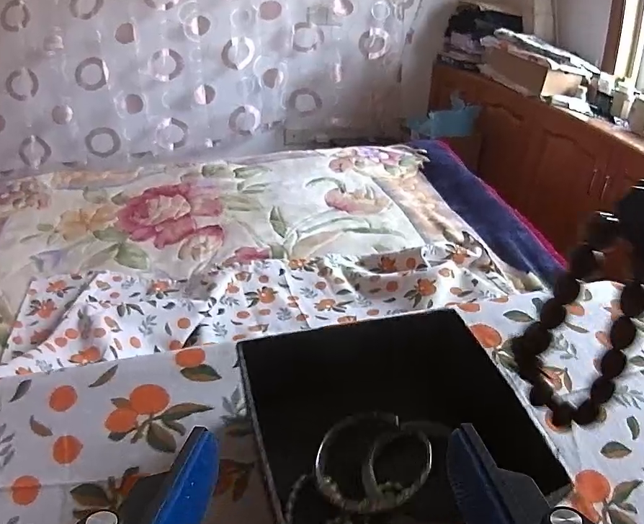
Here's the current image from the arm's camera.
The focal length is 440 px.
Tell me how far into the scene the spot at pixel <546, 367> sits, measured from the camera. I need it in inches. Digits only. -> 11.4
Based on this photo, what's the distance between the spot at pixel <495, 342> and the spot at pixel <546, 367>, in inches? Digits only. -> 1.7
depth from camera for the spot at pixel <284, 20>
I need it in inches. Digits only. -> 69.0
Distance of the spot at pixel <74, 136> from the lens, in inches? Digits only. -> 67.1
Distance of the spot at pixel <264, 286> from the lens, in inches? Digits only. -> 31.0
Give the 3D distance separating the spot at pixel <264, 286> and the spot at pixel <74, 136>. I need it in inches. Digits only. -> 58.7
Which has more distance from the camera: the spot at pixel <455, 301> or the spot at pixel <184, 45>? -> spot at pixel <184, 45>
